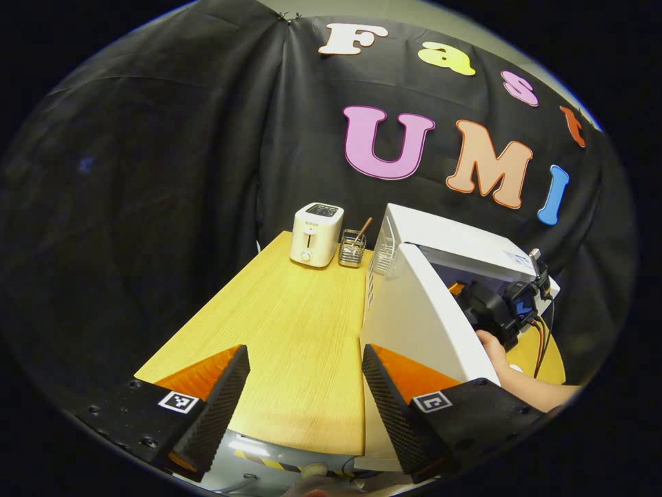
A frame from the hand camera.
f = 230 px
I need the actual distance from the surface at (392, 220) to the table at (294, 331), not the on-screen one. (Unit: cm) Format: JSON
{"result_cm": 31.3}
Say the depth of the door at (418, 324). (Unit: cm) Format: JSON
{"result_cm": 19.7}
How far is the table at (294, 331) from me, looking through this camera? (Unit: cm) Format: JSON
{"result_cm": 38.8}
Range to the surface at (404, 399)? (Unit: cm) Format: JSON
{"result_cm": 7.5}
How far is the surface at (395, 257) from where the picture was taken? (Unit: cm) Format: JSON
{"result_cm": 31.3}
Is the surface at (392, 220) in excess of 83 cm from the lens? Format: JSON
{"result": false}
Depth estimate for the surface at (194, 166), please. (Unit: cm) Format: JSON
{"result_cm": 46.4}
Pick the nearer of the surface at (196, 245) and the surface at (245, 234). Format: JSON
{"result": "surface at (196, 245)"}
